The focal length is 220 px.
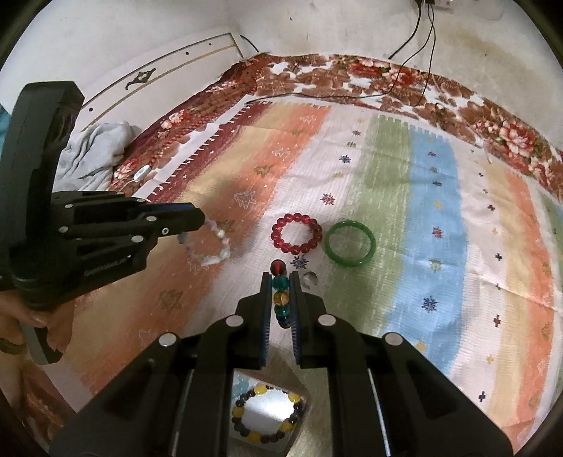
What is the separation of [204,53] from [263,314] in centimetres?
112.5

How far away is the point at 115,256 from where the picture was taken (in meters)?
0.084

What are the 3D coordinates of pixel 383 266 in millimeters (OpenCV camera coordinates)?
(137, 52, 264)

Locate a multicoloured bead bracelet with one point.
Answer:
(282,293)

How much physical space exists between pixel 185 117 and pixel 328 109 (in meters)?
0.455

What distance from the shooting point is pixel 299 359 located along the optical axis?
0.067 m

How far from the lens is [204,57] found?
72.9cm

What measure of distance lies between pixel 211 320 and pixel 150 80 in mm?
897

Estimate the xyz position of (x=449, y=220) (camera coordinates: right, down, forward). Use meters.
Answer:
(0.284, -0.012, 0.283)

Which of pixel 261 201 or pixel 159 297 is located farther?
pixel 261 201

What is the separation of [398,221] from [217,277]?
0.278 meters

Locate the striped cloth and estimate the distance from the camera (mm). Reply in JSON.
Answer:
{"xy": [437, 217], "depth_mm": 291}

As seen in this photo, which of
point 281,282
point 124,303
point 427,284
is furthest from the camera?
point 124,303

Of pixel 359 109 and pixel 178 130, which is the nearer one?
pixel 359 109

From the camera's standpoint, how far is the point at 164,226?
0.130 metres

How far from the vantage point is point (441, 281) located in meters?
0.233

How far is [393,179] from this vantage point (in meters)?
0.351

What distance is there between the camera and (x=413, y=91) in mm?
552

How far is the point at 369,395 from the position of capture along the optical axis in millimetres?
42

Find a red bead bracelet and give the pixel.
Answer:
(297,233)

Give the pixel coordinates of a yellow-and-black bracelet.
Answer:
(267, 413)
